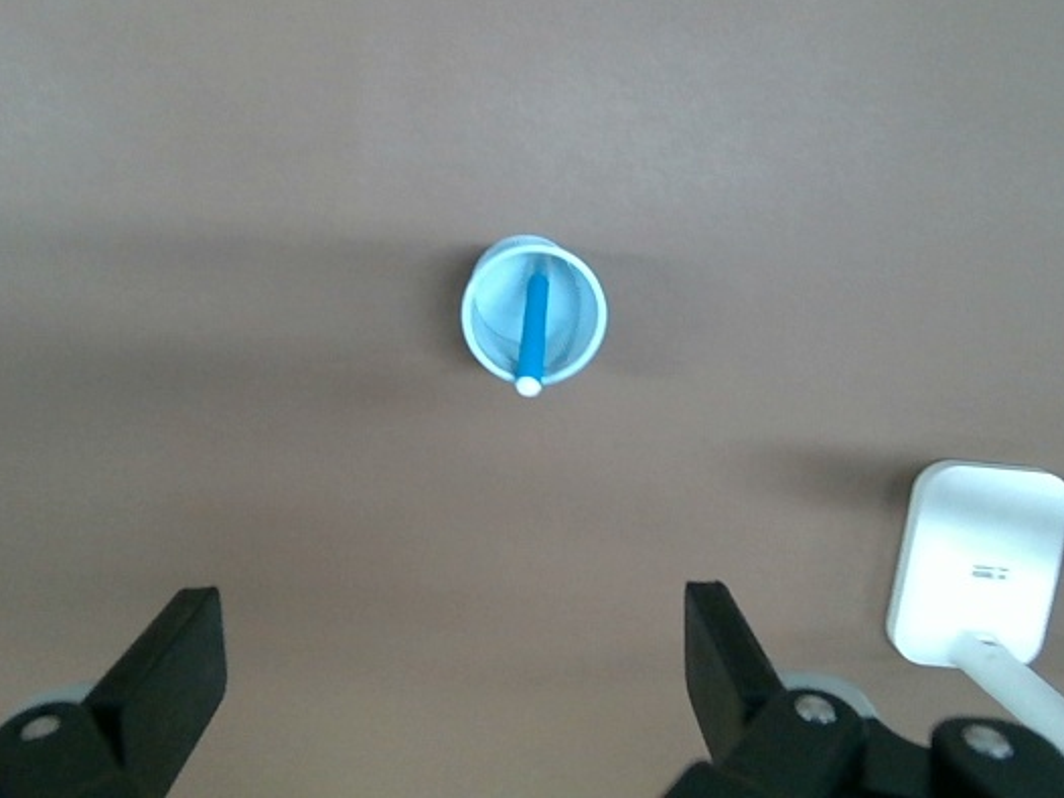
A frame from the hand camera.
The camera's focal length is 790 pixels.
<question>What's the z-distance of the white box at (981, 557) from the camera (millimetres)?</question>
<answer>602mm</answer>
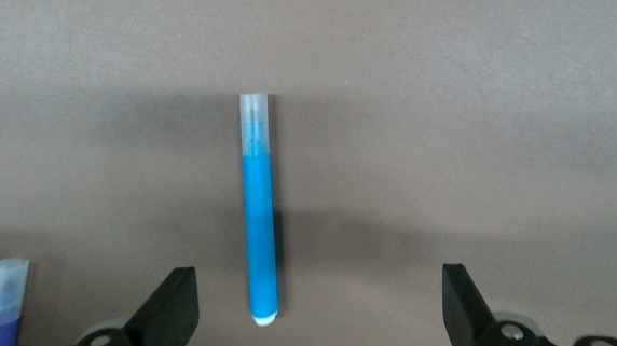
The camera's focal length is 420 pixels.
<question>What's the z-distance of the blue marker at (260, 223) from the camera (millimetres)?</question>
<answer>229mm</answer>
